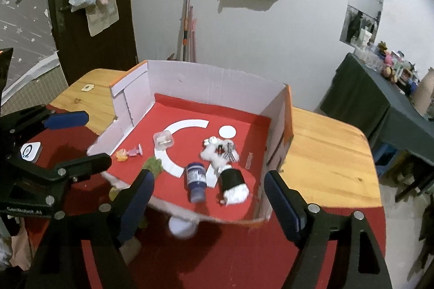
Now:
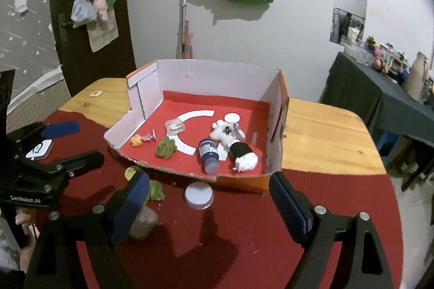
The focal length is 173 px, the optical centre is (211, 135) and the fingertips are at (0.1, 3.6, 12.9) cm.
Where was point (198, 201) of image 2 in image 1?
[181, 233]
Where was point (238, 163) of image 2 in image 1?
[227, 197]
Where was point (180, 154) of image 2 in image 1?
[166, 176]
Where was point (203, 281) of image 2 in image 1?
out of view
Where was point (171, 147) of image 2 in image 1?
[157, 168]
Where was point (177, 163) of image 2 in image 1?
[162, 188]
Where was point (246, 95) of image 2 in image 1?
[245, 107]
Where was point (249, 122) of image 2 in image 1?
[245, 139]
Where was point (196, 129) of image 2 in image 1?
[187, 144]
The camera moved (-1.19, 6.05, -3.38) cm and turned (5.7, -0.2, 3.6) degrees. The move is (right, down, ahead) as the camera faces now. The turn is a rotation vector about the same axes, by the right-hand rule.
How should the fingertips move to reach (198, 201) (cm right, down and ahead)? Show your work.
In image 1: (181, 233)
Lens distortion: too large to triangulate
Depth ≈ 21.4 cm
Right of the camera ≈ -1.6 cm
Down from the camera ≈ 8.6 cm
From the fingertips = (right, down, depth) - fingertips = (-1.6, 8.6, 21.4) - (0.1, 3.6, 12.9) = (-1.7, 5.0, 8.5) cm
Between the fingers? no
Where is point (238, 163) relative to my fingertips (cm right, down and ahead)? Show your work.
In image 1: (227, 197)
Lens distortion: small
Without the rotation = (227, 197) rotated by (-5.7, 0.2, -3.6) degrees = (233, 216)
Parallax in y = 216 - 163 = 53 px
Pixels from centre = 216 - 135 = 81 px
Depth = (focal length · move down - pixels from centre · move ahead) / parallax = (173 · 6.05 - 81 · (-3.38)) / 53 = (1046.65 - (-273.78)) / 53 = 1320.43 / 53 = 24.9 cm
Right of the camera = (x - centre x) · depth / focal length = (238 - 211) · 24.9 / 173 = 3.9 cm
Down from the camera = (y - centre y) · depth / focal length = (163 - 135) · 24.9 / 173 = 4.0 cm
From the fingertips = (right, down, depth) - fingertips = (3.9, 4.0, 24.9) - (0.1, 3.6, 12.9) = (3.8, 0.4, 12.0) cm
Between the fingers? no
